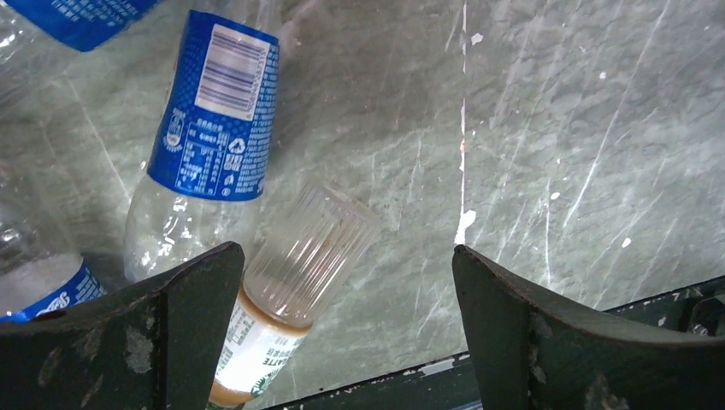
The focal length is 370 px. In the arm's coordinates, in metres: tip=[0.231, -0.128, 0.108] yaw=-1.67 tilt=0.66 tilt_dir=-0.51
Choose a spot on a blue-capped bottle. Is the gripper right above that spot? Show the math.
Blue-capped bottle: at (207, 137)
Where the gripper would land: (307, 193)
Error right in the picture ≈ -0.052 m
Error up in the picture ≈ 0.043 m
Picture right, in the arm's axes = (cos(yaw), sin(yaw)) = (cos(-1.67), sin(-1.67)) = (-0.099, -0.995)
Picture up, in the arm's axes = (-sin(yaw), cos(yaw)) = (0.995, -0.099)
Move = error right × picture right + error up × picture up = -0.052 × (-0.099, -0.995) + 0.043 × (0.995, -0.099) = (0.048, 0.047) m
New position = tip + move = (0.231, -0.128) + (0.048, 0.047) = (0.279, -0.081) m
Distance to move = √(0.048² + 0.047²) = 0.067 m
Lined up (within 0.02 m)? 0.067 ≥ 0.02, so no
